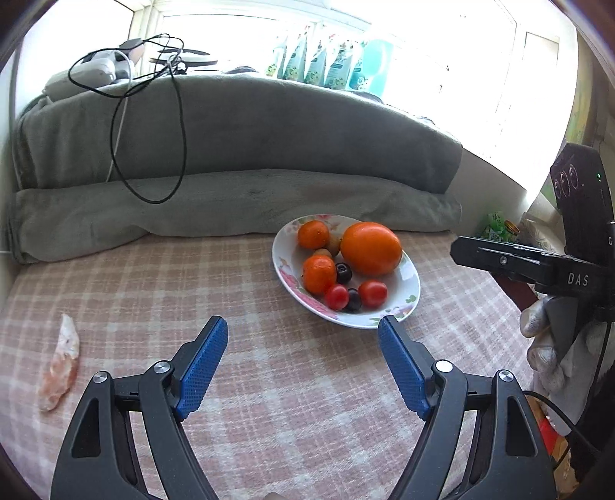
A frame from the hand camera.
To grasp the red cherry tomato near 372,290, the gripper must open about 30 millimeters.
